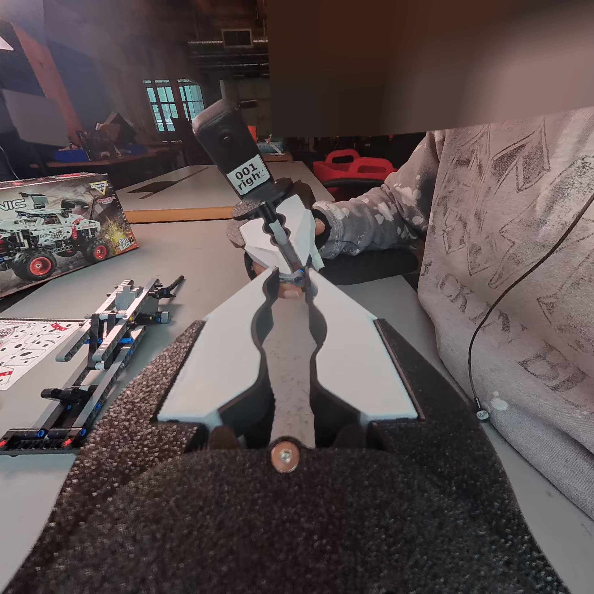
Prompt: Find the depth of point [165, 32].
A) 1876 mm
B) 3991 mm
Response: B)

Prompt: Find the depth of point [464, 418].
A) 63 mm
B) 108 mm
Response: A)

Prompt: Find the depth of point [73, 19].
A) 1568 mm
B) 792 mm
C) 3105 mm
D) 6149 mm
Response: C)

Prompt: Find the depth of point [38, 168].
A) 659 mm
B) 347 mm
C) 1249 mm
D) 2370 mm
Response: D)

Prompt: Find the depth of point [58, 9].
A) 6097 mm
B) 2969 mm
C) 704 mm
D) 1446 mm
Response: B)

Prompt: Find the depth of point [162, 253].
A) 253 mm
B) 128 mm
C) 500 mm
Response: C)

